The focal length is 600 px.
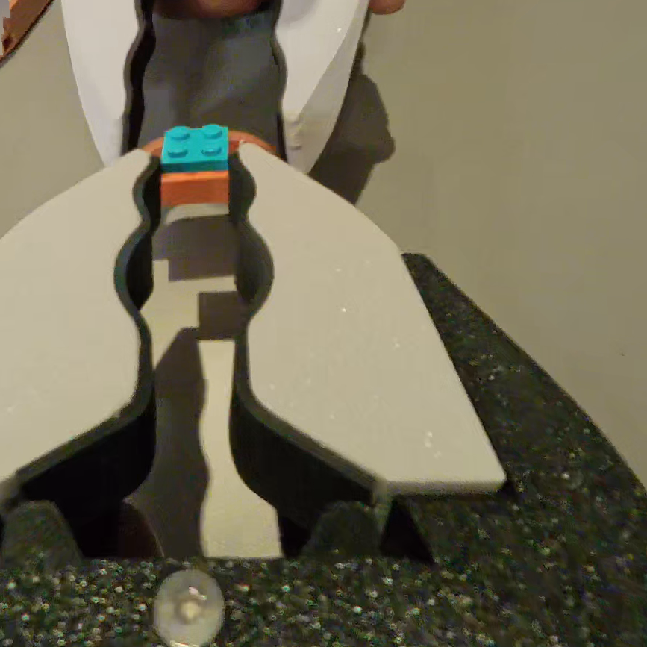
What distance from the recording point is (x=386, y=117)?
227 mm

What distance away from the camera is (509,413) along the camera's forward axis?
0.08m

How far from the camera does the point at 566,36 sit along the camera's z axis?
25.2cm

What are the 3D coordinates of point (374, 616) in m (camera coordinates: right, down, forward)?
(0.003, 0.023, 0.057)

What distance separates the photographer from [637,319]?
202 millimetres

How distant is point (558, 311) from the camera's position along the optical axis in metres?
0.20

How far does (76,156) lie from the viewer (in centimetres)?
20.8

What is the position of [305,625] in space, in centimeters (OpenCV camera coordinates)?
(-0.2, 2.4, 5.6)

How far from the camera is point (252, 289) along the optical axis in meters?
0.10

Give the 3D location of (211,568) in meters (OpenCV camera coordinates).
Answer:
(-0.011, 0.021, 0.057)

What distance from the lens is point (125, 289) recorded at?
96 millimetres

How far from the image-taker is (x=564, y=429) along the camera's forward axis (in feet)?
0.26
